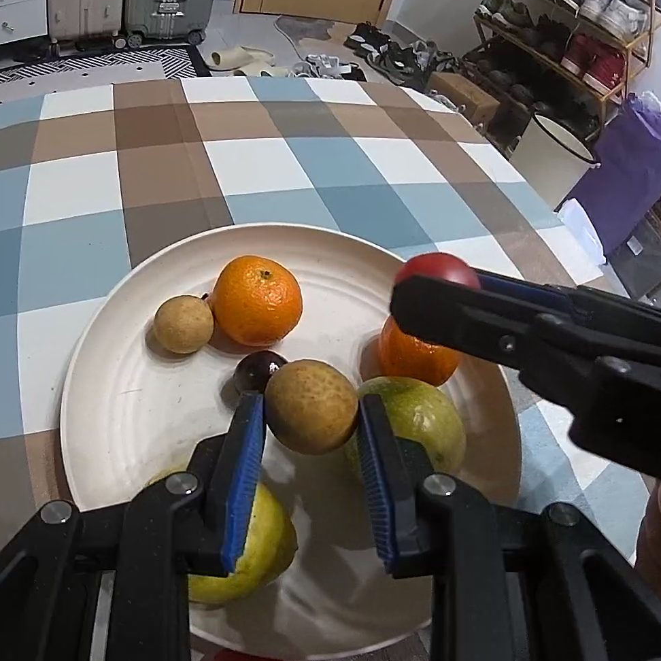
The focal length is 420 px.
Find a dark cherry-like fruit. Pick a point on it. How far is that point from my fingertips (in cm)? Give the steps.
Where the fingertips would meet: pixel (310, 405), depth ~ 13.1 cm
Dark cherry-like fruit: pixel (255, 370), depth ~ 20.4 cm
Forward = object depth - fingertip depth = 20.4 - 13.1 = 7.3 cm
Right of the fingertips ~ -2.7 cm
Down from the fingertips ~ 0.2 cm
Total distance = sqrt(forward**2 + right**2 + down**2) = sqrt(7.3**2 + (-2.7)**2 + 0.2**2) = 7.8 cm
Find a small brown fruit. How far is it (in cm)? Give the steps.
Location: (183, 324)
Edge pixels: (182, 295), (182, 356)
Apparent size = 356 - 295 = 61 px
Actual size ~ 3.3 cm
Depth = focal length * actual size / apparent size = 420 * 3.3 / 61 = 22.7 cm
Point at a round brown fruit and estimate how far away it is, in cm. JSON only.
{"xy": [313, 415], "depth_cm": 13.3}
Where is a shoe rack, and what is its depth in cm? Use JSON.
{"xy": [574, 7], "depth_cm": 114.6}
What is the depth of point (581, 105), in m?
1.45
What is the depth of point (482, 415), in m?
0.23
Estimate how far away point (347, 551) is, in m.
0.18
